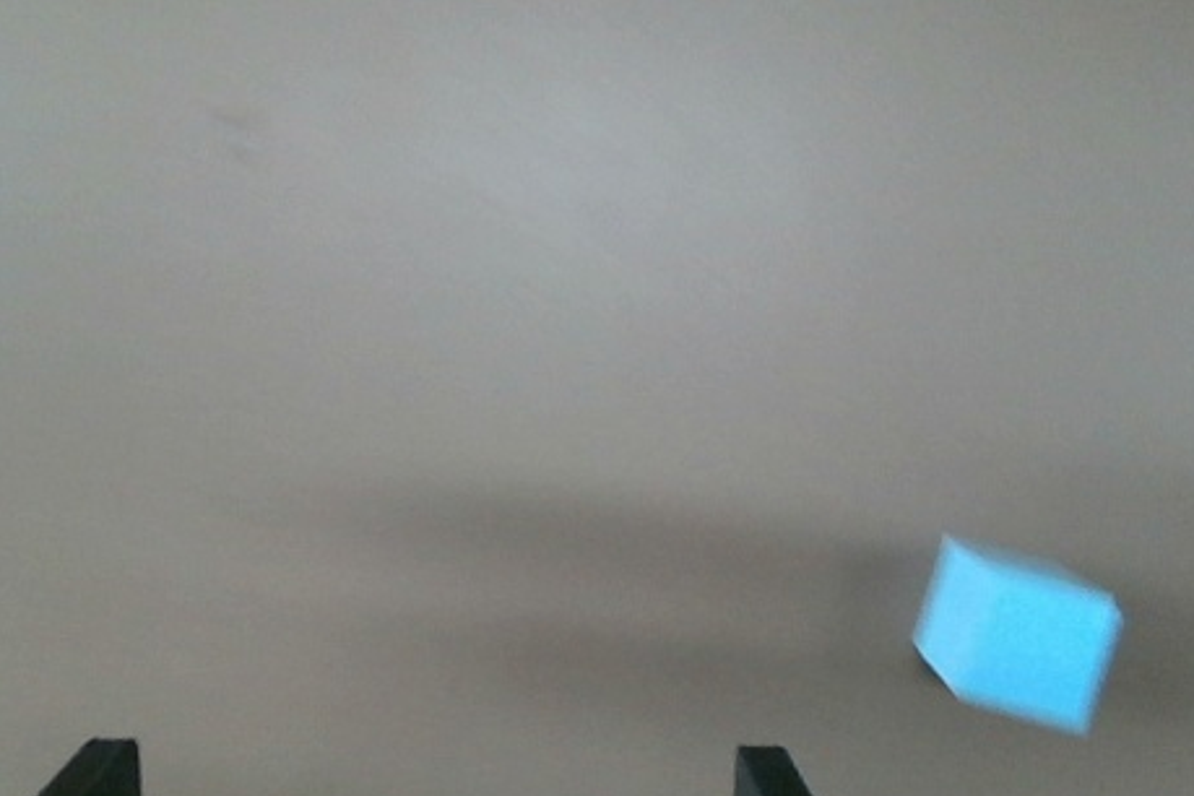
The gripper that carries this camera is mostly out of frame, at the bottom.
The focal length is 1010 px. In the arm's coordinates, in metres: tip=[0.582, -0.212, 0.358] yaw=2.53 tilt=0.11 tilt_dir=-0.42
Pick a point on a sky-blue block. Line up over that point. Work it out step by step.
Sky-blue block: at (1018, 633)
Spot straight below the gripper: (559, 426)
Offset right in the image ≈ 0.212 m
Offset up in the image ≈ -0.086 m
Image right, in the arm's axes = (cos(yaw), sin(yaw)) = (cos(2.53), sin(2.53)) = (-0.819, 0.574)
Image up, in the arm's axes = (-sin(yaw), cos(yaw)) = (-0.574, -0.819)
Move = offset right × image right + offset up × image up = 0.212 × (-0.819, 0.574) + (-0.086) × (-0.574, -0.819) = (-0.124, 0.192) m
Target = tip + move = (0.582, -0.212) + (-0.124, 0.192) = (0.458, -0.020) m
Length of the move = √((-0.124)² + 0.192²) = 0.229 m
Lined up before the move (within 0.02 m)? 0.229 ≥ 0.02, so no
